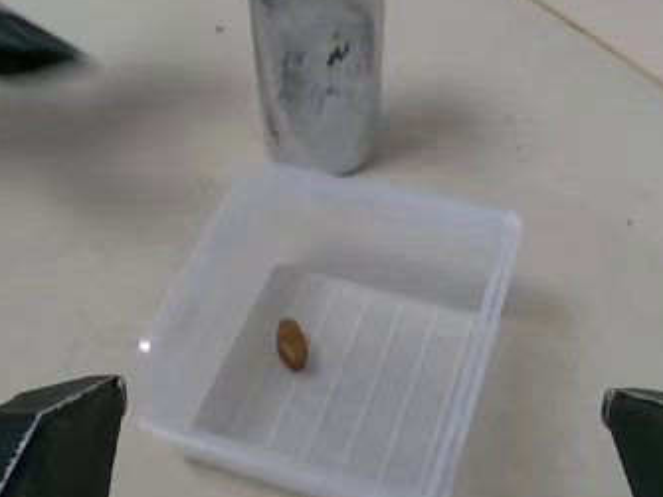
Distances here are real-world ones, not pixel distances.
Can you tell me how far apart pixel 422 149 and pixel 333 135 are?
4.2cm

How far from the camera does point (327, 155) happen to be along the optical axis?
0.34 metres

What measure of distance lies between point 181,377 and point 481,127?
17.6 centimetres

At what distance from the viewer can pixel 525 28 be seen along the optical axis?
1.348 ft

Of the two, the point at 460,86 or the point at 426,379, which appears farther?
the point at 460,86

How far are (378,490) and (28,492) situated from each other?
184mm

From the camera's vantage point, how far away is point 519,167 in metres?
0.34

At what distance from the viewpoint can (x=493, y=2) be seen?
428mm

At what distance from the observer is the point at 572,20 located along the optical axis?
0.41 meters

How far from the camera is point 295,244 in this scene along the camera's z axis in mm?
315

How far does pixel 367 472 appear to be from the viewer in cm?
24.7

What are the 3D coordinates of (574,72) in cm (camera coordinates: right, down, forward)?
(11.4, -8.2, 38.4)

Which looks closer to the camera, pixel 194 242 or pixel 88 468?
pixel 88 468

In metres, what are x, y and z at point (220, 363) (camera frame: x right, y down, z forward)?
(-0.040, 0.041, 0.279)

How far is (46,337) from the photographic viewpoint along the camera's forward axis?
0.29m

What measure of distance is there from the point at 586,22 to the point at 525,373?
21.9 cm

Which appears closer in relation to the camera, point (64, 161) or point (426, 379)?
point (426, 379)

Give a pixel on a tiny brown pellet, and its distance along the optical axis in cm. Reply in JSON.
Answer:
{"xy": [293, 345], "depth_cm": 27.4}
